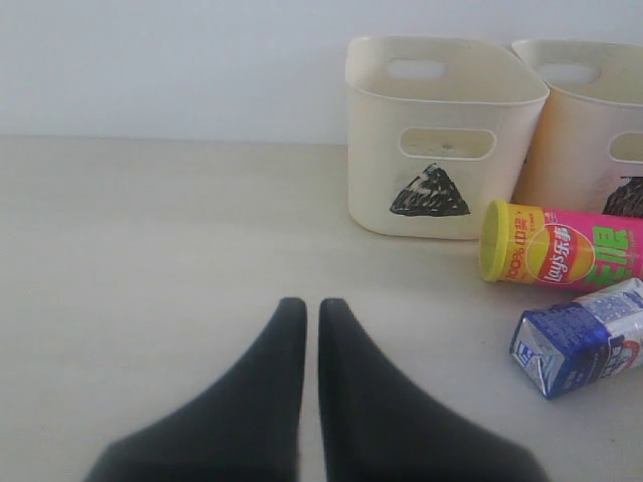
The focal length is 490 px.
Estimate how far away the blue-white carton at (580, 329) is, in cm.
31.1
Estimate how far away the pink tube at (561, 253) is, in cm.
39.9
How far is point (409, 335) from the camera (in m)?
0.382
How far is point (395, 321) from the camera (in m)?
0.394
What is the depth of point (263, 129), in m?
0.681
